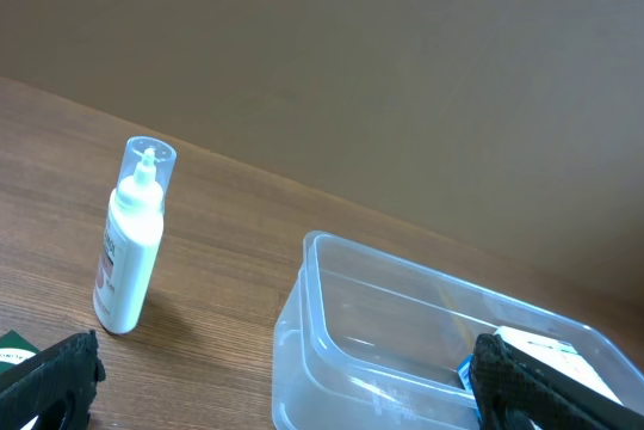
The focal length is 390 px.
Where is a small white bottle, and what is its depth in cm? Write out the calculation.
Position in the image: (134, 231)
Edges: (105, 230), (160, 240)
Size in the image = sqrt((160 - 105)^2 + (240 - 230)^2) = 56 px
Actual size: about 3.4 cm
Distance = focal length * actual size / size in the image = 390 * 3.4 / 56 = 23.7 cm
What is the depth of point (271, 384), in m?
0.298
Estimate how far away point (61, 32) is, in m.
0.510
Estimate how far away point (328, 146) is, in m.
0.603
